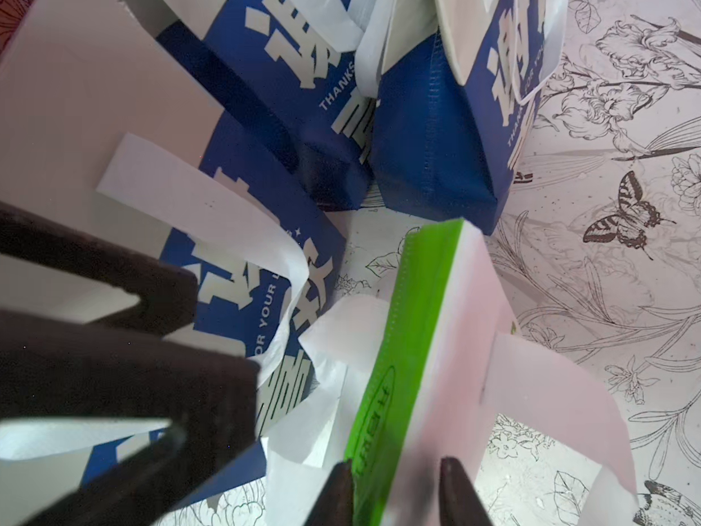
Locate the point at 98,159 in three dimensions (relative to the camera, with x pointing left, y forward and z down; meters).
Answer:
(0.098, 0.165, -0.038)

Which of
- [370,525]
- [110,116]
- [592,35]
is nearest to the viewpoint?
[370,525]

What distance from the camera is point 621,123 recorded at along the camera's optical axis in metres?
0.379

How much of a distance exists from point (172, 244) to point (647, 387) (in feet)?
1.267

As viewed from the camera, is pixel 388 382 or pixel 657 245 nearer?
pixel 388 382

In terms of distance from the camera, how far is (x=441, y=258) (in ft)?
0.335

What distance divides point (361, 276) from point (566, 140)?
0.259m

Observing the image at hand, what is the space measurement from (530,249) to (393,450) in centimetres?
32.6

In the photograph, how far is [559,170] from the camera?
0.377m

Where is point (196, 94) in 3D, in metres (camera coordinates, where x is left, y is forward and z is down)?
(0.075, 0.202, -0.078)

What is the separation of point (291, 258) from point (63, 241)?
5.37 inches

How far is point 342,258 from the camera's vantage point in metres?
0.377

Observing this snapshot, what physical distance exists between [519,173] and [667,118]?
0.565 feet

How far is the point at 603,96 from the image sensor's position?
39.1 centimetres

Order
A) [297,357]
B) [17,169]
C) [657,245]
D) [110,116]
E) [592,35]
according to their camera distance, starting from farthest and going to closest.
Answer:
[592,35] > [657,245] > [297,357] > [110,116] > [17,169]

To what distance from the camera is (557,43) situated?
0.287 m

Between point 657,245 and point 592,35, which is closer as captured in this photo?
point 657,245

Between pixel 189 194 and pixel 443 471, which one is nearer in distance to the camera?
pixel 443 471

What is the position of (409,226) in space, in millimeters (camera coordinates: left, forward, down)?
(-63, 390, -36)

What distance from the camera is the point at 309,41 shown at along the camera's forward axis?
265 mm

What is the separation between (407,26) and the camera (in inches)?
7.61

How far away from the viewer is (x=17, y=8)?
2.001 ft

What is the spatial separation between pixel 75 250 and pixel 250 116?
0.694 ft
